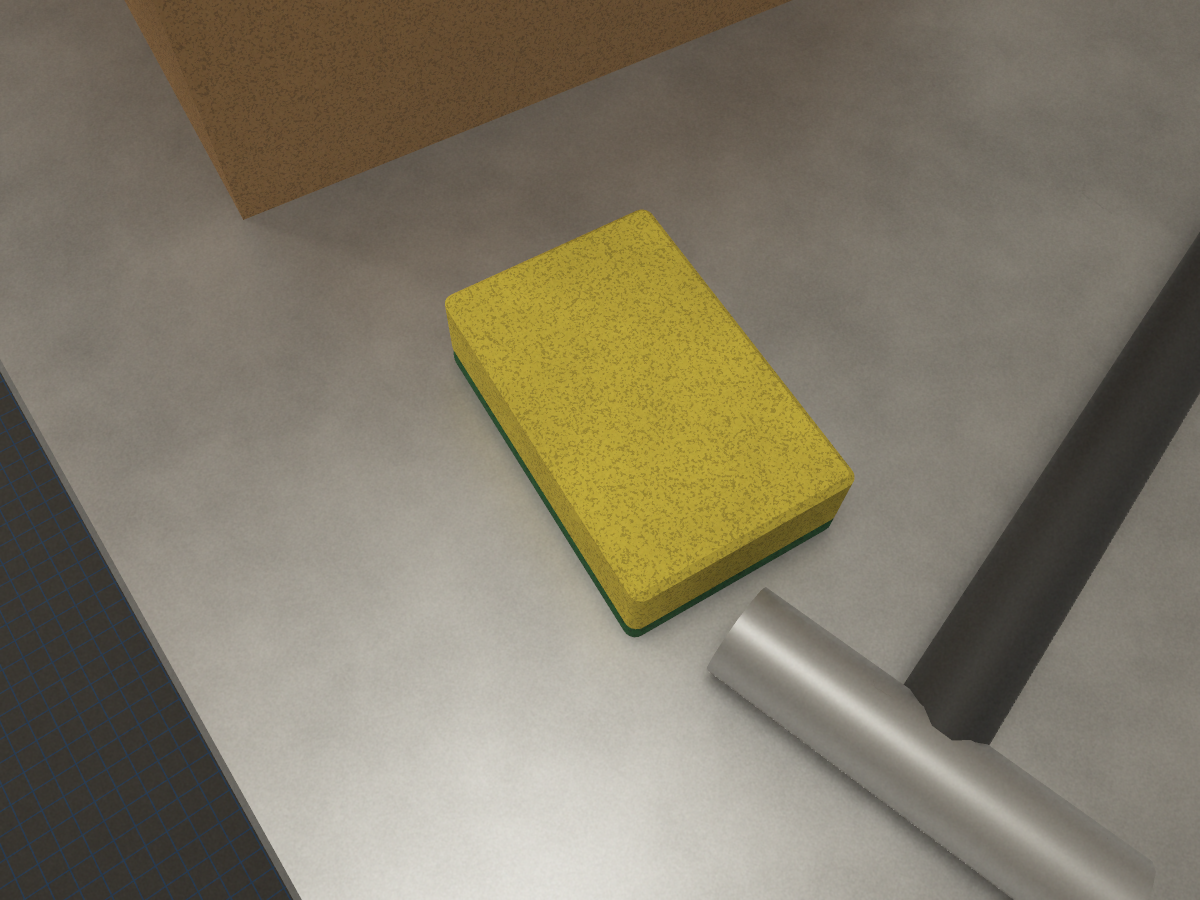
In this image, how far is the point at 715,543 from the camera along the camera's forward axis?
0.890 feet

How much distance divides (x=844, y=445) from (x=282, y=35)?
205 mm

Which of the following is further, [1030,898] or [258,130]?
[258,130]

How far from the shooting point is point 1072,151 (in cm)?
38.0

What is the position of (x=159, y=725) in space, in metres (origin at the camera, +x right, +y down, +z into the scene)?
(-0.400, 0.250, 0.965)

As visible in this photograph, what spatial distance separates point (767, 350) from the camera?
33.7 centimetres

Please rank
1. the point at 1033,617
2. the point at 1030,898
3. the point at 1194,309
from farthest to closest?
1. the point at 1194,309
2. the point at 1033,617
3. the point at 1030,898

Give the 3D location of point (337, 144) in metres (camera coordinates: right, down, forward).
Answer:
(-0.087, -0.101, 0.351)

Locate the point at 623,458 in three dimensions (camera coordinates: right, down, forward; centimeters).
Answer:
(0.6, 0.2, 28.2)

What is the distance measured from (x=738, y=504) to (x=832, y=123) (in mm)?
177

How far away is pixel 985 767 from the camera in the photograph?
0.829 feet

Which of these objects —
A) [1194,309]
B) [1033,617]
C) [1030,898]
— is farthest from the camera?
[1194,309]

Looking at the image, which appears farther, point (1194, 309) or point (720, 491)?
point (1194, 309)

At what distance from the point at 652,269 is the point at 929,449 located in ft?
0.33

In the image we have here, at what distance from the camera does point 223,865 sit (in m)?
0.91

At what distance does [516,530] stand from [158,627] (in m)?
0.10

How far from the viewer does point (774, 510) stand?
276mm

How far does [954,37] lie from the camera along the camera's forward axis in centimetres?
40.6

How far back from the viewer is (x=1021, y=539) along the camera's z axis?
0.28 metres

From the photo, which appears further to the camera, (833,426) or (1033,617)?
(833,426)

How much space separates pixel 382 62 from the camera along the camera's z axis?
334mm

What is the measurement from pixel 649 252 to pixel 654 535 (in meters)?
0.09

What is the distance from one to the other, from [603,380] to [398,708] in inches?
4.09
